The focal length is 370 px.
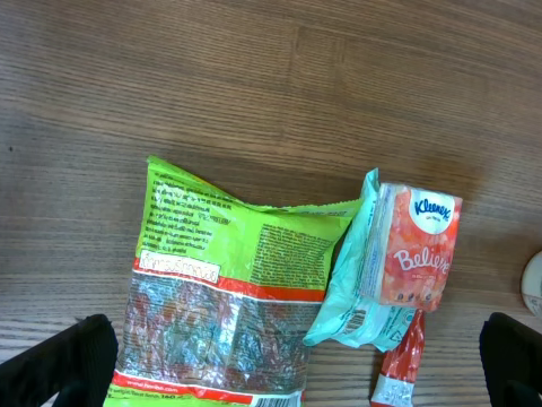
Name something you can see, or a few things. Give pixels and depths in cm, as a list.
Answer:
- red sachet [401, 371]: 27.6 cm
- Kleenex tissue pack [418, 249]: 21.1 cm
- green snack bag [221, 305]: 23.6 cm

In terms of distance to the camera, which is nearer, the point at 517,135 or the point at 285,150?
the point at 285,150

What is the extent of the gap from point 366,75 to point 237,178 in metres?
0.126

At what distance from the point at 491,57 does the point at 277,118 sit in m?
0.196

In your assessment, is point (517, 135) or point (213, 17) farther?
point (517, 135)

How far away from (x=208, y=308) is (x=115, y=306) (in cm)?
6.3

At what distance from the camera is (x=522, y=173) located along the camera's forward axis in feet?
1.008

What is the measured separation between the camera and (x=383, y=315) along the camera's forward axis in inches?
9.75

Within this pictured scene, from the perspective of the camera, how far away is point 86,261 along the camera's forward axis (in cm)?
24.4

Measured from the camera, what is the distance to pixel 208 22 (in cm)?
25.2

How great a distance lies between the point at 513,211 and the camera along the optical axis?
1.007 feet

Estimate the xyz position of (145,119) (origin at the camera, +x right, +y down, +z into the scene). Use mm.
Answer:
(-82, -55, 247)

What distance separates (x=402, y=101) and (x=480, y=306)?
190mm

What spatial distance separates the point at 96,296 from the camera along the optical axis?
0.246m

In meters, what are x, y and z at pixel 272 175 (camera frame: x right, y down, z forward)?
(0.002, -0.020, 0.265)

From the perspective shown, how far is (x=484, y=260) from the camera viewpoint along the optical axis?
11.94 inches

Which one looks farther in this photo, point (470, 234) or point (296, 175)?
point (470, 234)

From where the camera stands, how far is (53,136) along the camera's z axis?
0.779 feet
